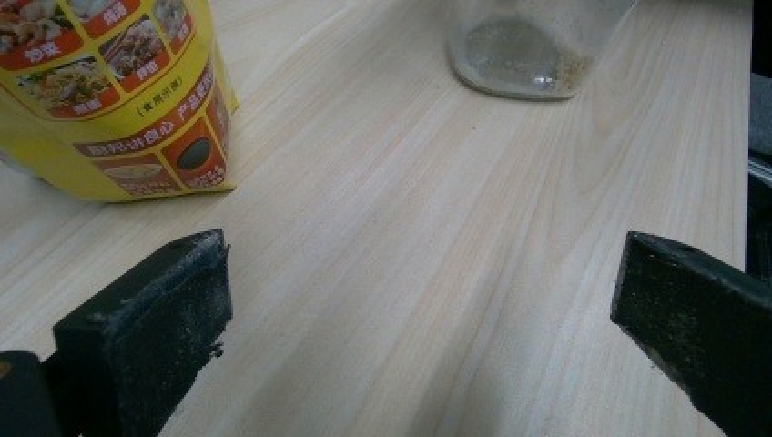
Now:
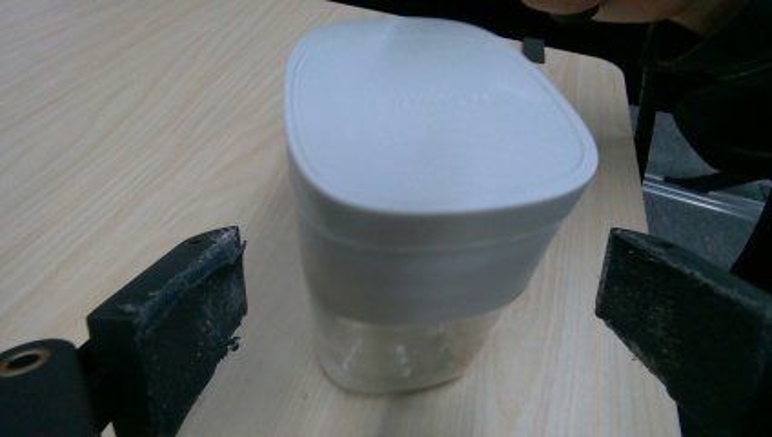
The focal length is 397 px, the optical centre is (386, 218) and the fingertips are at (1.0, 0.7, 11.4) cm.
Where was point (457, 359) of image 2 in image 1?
[564, 79]
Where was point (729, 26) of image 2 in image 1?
out of view
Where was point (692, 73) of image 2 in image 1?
out of view
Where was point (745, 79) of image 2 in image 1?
out of view
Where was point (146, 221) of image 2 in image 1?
out of view
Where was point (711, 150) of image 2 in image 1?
out of view
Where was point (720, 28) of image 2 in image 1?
out of view
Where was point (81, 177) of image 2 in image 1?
out of view
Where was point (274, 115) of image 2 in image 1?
out of view
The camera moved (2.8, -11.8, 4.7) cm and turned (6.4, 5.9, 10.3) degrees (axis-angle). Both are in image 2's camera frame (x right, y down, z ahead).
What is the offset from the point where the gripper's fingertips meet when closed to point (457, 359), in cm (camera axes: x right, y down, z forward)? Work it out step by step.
Match in image 1: (564, 79)
Lens distortion: small
Without the rotation = (564, 79) rotated by (-6.4, -5.9, -10.3) degrees = (490, 107)
Shift in y = 107 - 359 = -252 px
Pixels from centre = 107 - 218 = -111 px
Depth = (focal length · move down - pixels from centre · move ahead) / shift = (397 · (-11.8) - (-111) · 4.7) / (-252) = (-4684.6 - (-521.7)) / (-252) = -4162.9 / (-252) = 16.5 cm
Right of the camera = (x - centre x) · depth / focal length = (457 - 386) · 16.5 / 397 = 3.0 cm
Down from the camera = (y - centre y) · depth / focal length = (359 - 218) · 16.5 / 397 = 5.9 cm
From the fingertips = (right, down, depth) - fingertips = (3.0, 5.9, 16.5) - (1.0, 0.7, 11.4) = (2.0, 5.2, 5.1) cm
Is that point where the fingertips would close? no
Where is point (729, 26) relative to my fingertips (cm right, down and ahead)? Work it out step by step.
Match in image 1: out of view, so can't triangulate
Depth ≈ 19.4 cm
Right of the camera ≈ 16.9 cm
Down from the camera ≈ -9.5 cm
From the fingertips = (right, down, depth) - fingertips = (16.9, -9.5, 19.4) - (1.0, 0.7, 11.4) = (15.9, -10.2, 8.0) cm
Is that point where the fingertips would close? no
